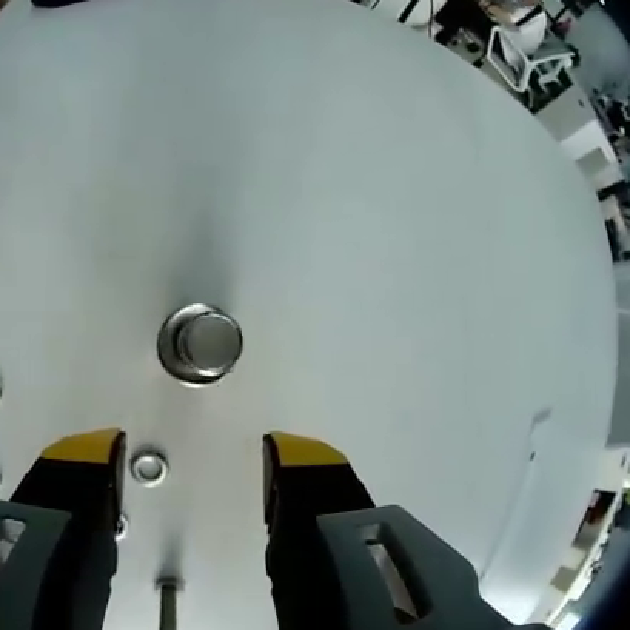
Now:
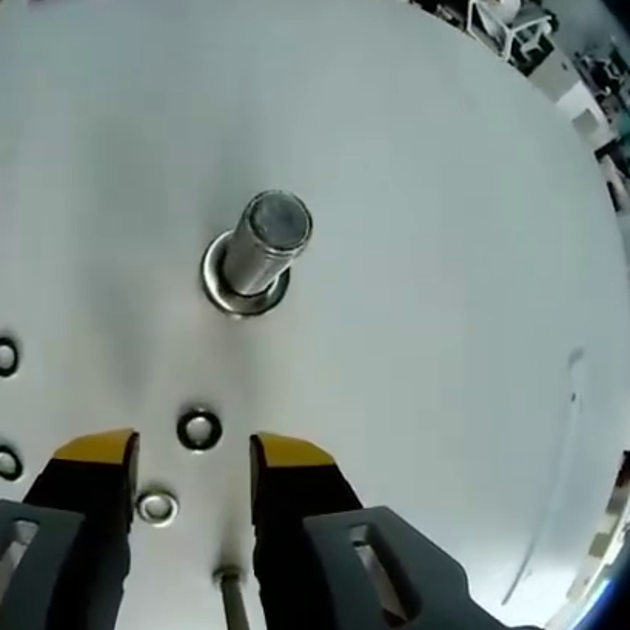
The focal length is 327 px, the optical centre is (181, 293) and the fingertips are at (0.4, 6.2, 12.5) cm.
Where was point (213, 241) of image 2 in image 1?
[175, 311]
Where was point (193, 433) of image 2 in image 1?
[142, 468]
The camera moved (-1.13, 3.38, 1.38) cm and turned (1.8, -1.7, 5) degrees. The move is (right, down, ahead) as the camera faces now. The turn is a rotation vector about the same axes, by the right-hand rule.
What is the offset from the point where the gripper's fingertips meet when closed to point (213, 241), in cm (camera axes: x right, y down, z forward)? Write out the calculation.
Same point in image 1: (175, 311)
Lens distortion: small
With the camera's turn undone = (175, 311) rotated by (-1.8, 1.7, -5) degrees = (187, 321)
Disparity in y = 321 - 241 = 80 px
Pixels from centre = 321 - 293 = 28 px
Depth = (focal length · move down - pixels from centre · move ahead) / disparity = (327 · 3.38 - 28 · 1.38) / 80 = (1105.26 - 38.64) / 80 = 1066.62 / 80 = 13.3 cm
Right of the camera = (x - centre x) · depth / focal length = (213 - 181) · 13.3 / 327 = 1.3 cm
Down from the camera = (y - centre y) · depth / focal length = (241 - 293) · 13.3 / 327 = -2.1 cm
Offset = (right, down, depth) - fingertips = (1.3, -2.1, 13.3) - (0.4, 6.2, 12.5) = (0.9, -8.3, 0.8) cm
If I closed now, would that point be between the fingertips? no
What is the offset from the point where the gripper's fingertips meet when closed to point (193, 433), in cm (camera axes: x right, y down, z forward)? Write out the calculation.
Same point in image 1: (142, 468)
Lens distortion: too large to triangulate
Depth by eye ≈ 12.9 cm
Right of the camera ≈ 0.5 cm
Down from the camera ≈ 5.9 cm
Offset = (right, down, depth) - fingertips = (0.5, 5.9, 12.9) - (0.4, 6.2, 12.5) = (0.1, -0.3, 0.4) cm
If I closed now, would that point be between the fingertips? yes
